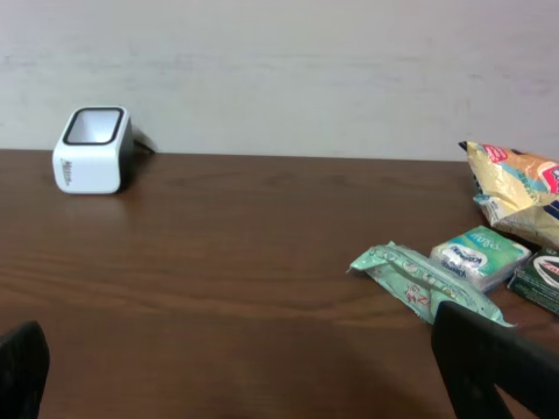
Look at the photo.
fingertips to the green packet located at (417, 281) along approach axis ... 7.0 inches
the green packet located at (417, 281) L/R ... right
